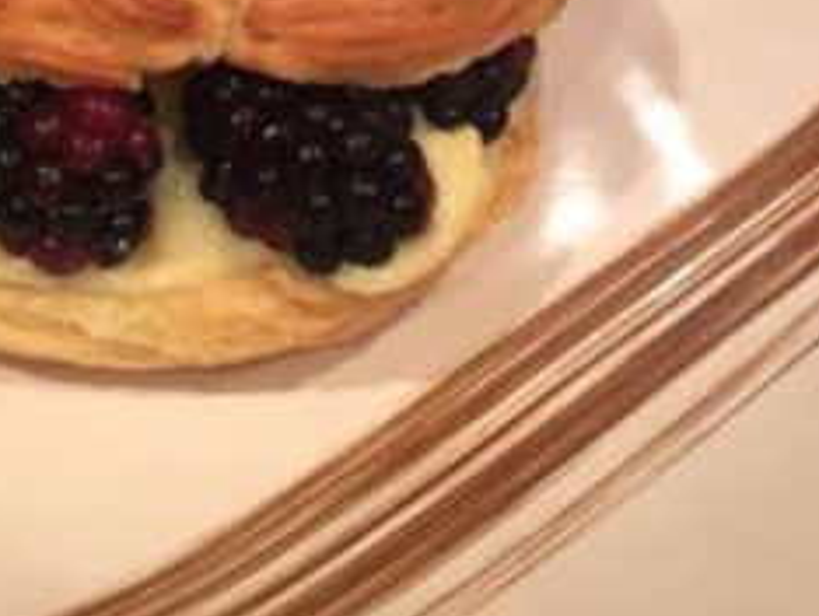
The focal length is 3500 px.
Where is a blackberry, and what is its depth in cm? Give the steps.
Pixel: (306, 166)
Edges: (183, 106), (428, 222)
Span in pixels = sqrt((428 - 183)^2 + (222 - 106)^2) = 271 px
Physical span ≈ 2.6 cm
Depth = focal length * physical span / span in pixels = 3500 * 2.6 / 271 = 33.6 cm
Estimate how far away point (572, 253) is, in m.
0.362
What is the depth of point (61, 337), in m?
0.341
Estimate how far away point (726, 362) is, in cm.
34.5
